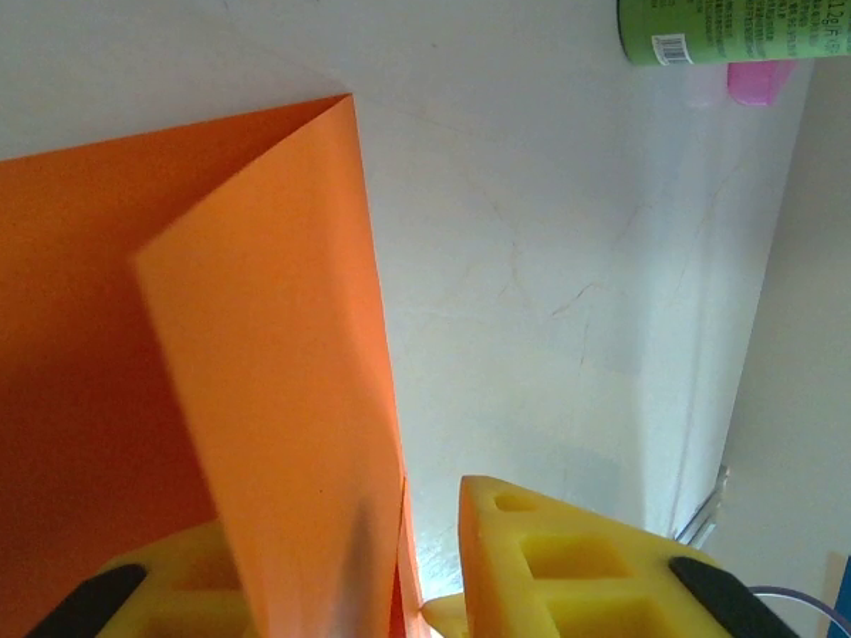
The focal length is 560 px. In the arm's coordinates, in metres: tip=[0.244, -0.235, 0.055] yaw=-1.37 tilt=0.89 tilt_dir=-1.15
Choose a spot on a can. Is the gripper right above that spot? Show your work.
Can: pixel (732, 6)
Going straight down, the gripper lands at: (366, 483)
Gap right in the picture ≈ 0.161 m
Gap up in the picture ≈ 0.099 m
Picture right, in the arm's axes = (cos(yaw), sin(yaw)) = (cos(-1.37), sin(-1.37)) = (0.199, -0.980)
Picture up, in the arm's axes = (-sin(yaw), cos(yaw)) = (0.980, 0.199)
Move = gap right × picture right + gap up × picture up = 0.161 × (0.199, -0.980) + 0.099 × (0.980, 0.199) = (0.129, -0.138) m
Target = tip + move = (0.244, -0.235) + (0.129, -0.138) = (0.373, -0.373) m
Distance to move = √(0.129² + (-0.138)²) = 0.189 m
Lined up (within 0.02 m)? 0.189 ≥ 0.02, so no
